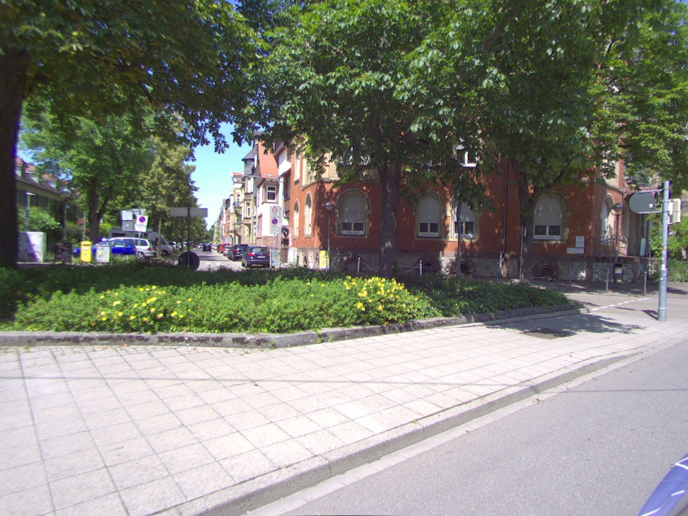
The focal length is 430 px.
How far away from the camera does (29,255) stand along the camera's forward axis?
24937mm

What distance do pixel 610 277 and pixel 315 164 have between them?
1610 cm

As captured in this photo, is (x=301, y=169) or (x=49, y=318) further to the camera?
(x=301, y=169)

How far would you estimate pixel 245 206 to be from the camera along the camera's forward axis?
202ft

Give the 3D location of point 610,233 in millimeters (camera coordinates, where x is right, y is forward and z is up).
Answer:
(15284, 24349, 1346)

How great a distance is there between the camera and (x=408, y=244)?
25.0 metres

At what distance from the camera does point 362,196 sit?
82.5 feet

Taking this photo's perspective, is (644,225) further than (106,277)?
Yes

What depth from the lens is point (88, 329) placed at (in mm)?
5467

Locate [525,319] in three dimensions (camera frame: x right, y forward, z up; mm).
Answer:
(4084, 9579, -1335)

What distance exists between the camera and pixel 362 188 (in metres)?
25.0

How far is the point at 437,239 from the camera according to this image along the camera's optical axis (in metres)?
24.8

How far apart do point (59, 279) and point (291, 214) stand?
2657 cm

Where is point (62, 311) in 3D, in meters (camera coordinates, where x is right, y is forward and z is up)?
(-3.61, 5.52, -0.66)

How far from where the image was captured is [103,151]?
38.8 m

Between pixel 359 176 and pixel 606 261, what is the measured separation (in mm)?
13567

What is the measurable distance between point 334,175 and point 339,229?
3087 mm

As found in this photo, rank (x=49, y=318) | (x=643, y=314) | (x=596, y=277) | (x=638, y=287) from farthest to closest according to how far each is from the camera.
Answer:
(x=596, y=277) → (x=638, y=287) → (x=643, y=314) → (x=49, y=318)

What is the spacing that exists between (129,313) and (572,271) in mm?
22759

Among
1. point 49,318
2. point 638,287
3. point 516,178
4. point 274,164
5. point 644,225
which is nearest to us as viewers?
point 49,318

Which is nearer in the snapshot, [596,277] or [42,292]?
[42,292]

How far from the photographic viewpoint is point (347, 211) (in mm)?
25300

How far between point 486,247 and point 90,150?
3365 centimetres
